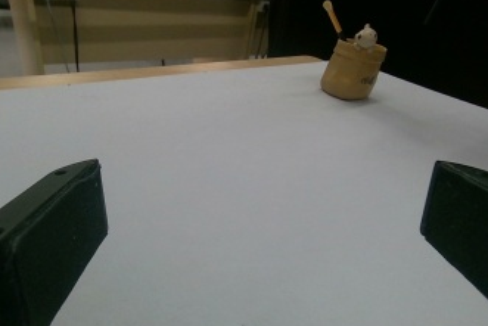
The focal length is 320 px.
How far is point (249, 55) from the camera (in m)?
2.000
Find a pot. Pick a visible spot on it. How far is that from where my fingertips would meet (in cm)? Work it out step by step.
Where the fingertips would meet: pixel (258, 185), depth ~ 11.2 cm
Pot: pixel (351, 70), depth ~ 45.9 cm
Ahead = object depth - fingertip depth = 45.9 - 11.2 = 34.7 cm
Right of the fingertips ~ 16.7 cm
Down from the fingertips ~ -14.5 cm
Total distance = sqrt(ahead**2 + right**2 + down**2) = sqrt(34.7**2 + 16.7**2 + (-14.5)**2) = 41.1 cm
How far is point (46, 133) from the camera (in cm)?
28.2
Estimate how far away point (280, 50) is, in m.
1.635
